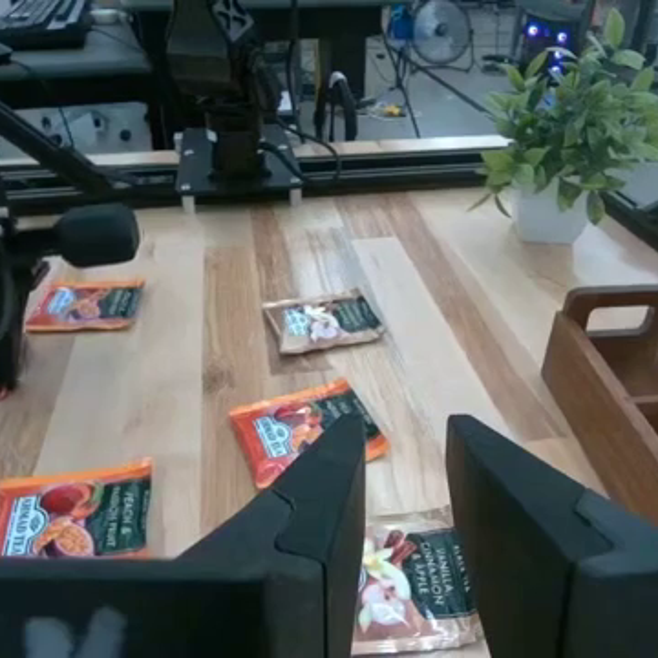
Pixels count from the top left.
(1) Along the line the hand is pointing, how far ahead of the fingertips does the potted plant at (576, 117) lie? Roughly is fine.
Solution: about 38 cm
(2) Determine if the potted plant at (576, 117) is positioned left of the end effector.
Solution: no
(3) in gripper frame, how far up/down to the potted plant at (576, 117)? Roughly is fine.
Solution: 5 cm up
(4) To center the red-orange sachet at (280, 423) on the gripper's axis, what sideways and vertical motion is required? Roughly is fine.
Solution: 5 cm to the left and 11 cm down
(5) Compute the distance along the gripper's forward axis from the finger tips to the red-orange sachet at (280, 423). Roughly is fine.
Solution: about 21 cm
